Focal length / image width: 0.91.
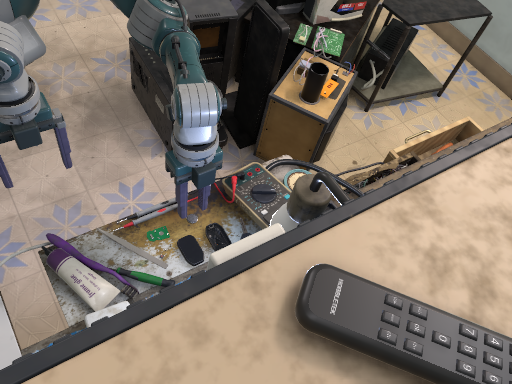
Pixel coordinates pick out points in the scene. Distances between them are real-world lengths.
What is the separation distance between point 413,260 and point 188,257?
50.8 centimetres

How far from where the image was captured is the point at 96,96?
6.541ft

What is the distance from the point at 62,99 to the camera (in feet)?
6.402

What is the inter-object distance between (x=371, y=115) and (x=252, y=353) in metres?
2.075

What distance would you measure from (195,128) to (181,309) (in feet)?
1.306

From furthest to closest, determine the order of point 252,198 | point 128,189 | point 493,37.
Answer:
point 493,37, point 128,189, point 252,198

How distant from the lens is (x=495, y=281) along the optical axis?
340mm

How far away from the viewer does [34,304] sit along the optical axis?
1451 millimetres

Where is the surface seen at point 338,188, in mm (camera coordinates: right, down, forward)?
(73, -3, 413)

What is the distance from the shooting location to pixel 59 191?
1696mm

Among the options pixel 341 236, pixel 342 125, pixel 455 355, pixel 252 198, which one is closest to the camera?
pixel 455 355

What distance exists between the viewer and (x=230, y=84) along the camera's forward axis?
2.181 meters

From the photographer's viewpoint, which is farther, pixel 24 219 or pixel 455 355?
pixel 24 219

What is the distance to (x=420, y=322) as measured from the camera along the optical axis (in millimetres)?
292

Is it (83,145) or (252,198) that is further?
(83,145)

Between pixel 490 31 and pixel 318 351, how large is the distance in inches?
104.76

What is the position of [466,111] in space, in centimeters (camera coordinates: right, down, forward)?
(106.9, -40.9, 236.7)

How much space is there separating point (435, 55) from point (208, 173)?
7.589 feet

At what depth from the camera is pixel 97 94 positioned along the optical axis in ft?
6.566

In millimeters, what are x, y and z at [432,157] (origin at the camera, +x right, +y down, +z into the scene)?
(394, -77, 1039)

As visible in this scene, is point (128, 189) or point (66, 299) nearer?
point (66, 299)

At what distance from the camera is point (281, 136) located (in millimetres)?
1812

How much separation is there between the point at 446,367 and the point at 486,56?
2.650m
